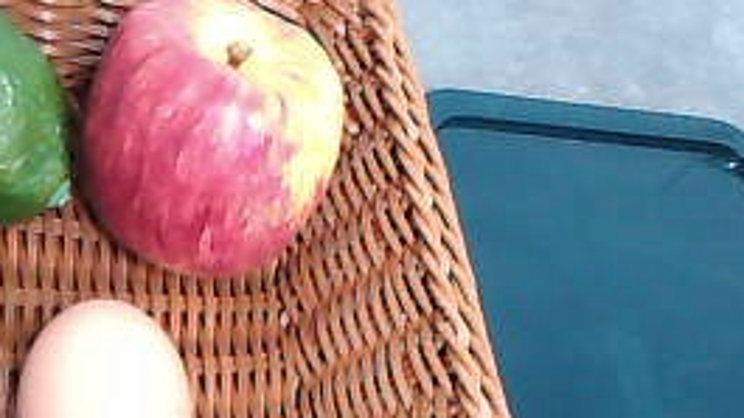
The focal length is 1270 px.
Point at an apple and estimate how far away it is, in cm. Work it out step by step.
Location: (217, 102)
Endpoints: (158, 263), (259, 10)
Apparent size = sqrt((259 - 158)**2 + (263 - 10)**2) = 272 px
Physical size ~ 7.5 cm
Distance from the camera = focal length * physical size / apparent size = 1270 * 7.5 / 272 = 35.0 cm
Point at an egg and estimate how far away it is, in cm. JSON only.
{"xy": [105, 408], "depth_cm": 30.9}
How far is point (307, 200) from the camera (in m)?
0.348
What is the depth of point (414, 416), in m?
0.344
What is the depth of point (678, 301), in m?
0.462
